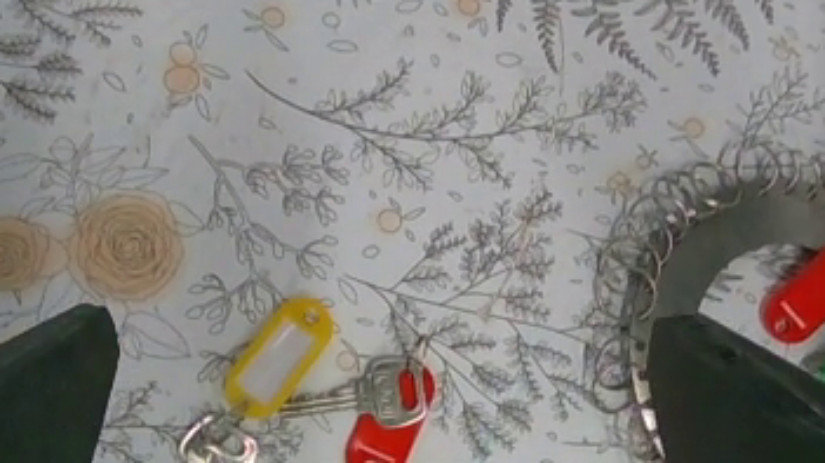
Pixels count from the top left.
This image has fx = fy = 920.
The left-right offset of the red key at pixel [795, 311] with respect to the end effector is 16.3 centimeters right.
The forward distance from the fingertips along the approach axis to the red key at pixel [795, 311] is 12.4 centimeters.
